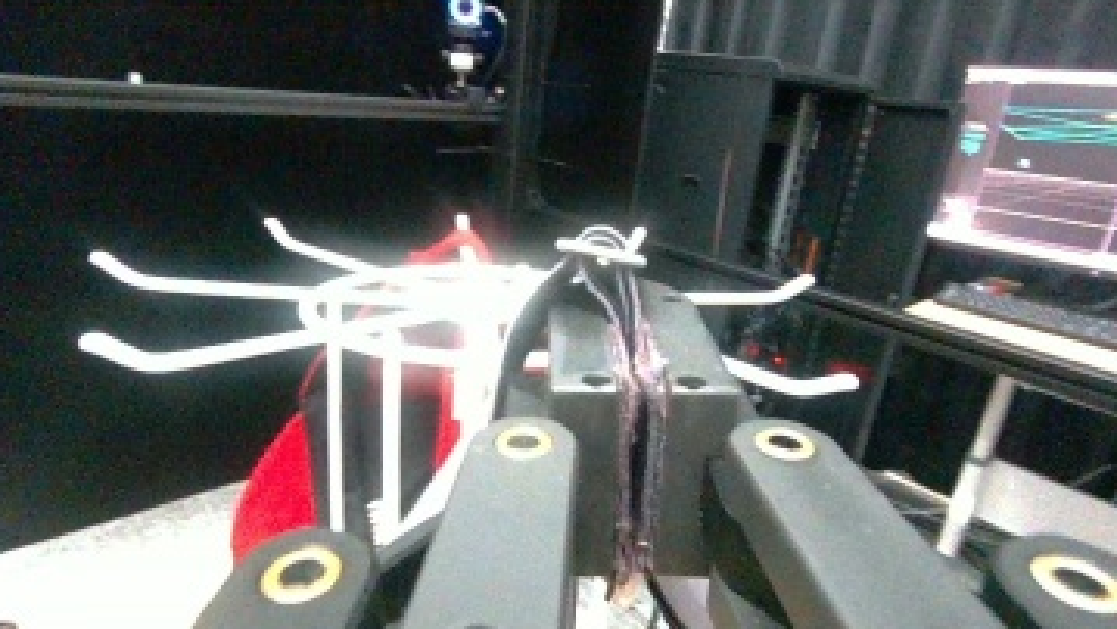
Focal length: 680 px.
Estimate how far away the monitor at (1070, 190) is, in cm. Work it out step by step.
Actual size ≈ 35.0 cm
Edge pixels: (1066, 266), (1077, 73)
Size in the image = √((1077 - 1066)² + (266 - 73)²) = 193 px
Depth = focal length × actual size / size in the image = 680 × 35.0 / 193 = 123.3 cm
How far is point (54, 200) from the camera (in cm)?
113.2
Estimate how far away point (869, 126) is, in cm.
181.9
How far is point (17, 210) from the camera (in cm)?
110.4
